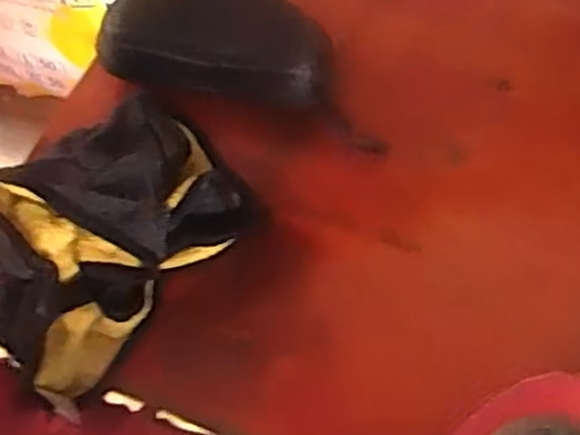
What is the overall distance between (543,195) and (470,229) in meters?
0.056

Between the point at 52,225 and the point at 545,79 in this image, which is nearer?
the point at 52,225

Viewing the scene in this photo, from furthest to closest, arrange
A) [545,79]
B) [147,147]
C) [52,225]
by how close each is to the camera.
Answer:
[545,79], [147,147], [52,225]

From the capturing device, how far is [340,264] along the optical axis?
469 millimetres

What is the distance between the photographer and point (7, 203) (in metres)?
0.417

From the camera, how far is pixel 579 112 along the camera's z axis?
502 mm

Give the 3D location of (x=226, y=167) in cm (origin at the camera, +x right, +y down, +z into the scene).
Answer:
(-4.2, -3.3, 48.6)

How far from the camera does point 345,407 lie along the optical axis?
43.2 centimetres

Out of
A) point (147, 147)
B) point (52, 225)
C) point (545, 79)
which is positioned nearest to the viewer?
point (52, 225)

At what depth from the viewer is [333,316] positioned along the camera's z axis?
18.01 inches

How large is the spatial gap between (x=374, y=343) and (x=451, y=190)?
4.56 inches

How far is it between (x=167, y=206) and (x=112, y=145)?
0.052 meters

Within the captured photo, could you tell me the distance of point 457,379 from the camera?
439 millimetres

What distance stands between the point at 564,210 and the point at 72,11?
24.43 inches

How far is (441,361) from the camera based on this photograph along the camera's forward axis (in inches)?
17.46

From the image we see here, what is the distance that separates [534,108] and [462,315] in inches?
6.33

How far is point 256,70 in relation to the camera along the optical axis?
0.483 metres

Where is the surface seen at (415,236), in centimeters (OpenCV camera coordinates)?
(8.2, 1.2, 47.6)

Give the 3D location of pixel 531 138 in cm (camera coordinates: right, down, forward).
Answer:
(16.7, -5.4, 49.5)

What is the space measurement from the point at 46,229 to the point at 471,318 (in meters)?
0.257

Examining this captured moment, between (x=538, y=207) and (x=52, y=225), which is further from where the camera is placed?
(x=538, y=207)

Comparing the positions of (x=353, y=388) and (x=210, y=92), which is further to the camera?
(x=210, y=92)

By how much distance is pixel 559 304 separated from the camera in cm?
45.4
